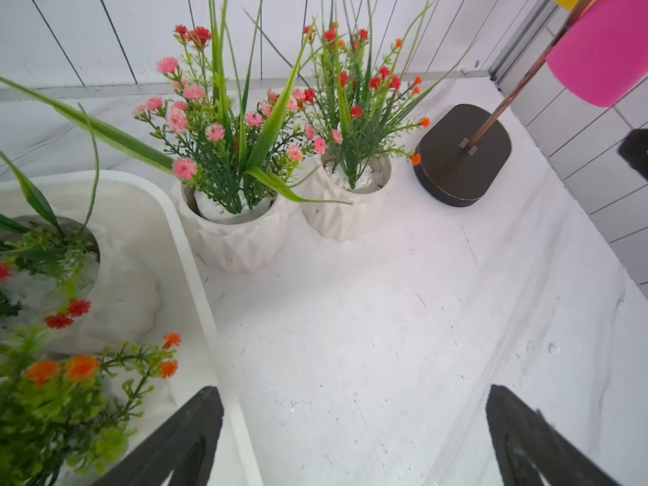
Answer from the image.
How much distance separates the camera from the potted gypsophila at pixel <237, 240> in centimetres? ~21.6 cm
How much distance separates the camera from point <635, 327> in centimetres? ~35.4 cm
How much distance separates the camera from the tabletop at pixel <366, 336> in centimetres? ~27.1 cm
